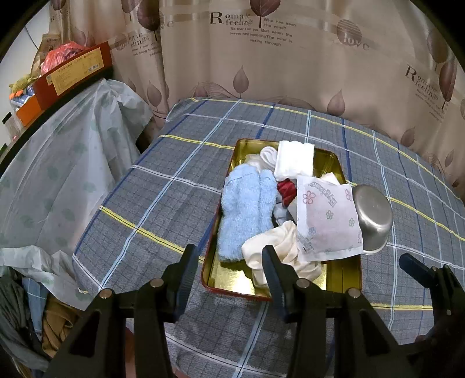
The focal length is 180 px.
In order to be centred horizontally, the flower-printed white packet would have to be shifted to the left.
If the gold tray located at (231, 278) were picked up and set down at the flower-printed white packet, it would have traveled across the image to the right.
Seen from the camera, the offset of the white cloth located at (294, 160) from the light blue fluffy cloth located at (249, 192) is 5.5 cm to the right, 3.8 cm up and 0.6 cm forward.
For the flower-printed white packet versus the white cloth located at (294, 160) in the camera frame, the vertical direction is down.
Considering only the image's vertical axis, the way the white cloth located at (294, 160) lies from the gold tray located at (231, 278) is up.
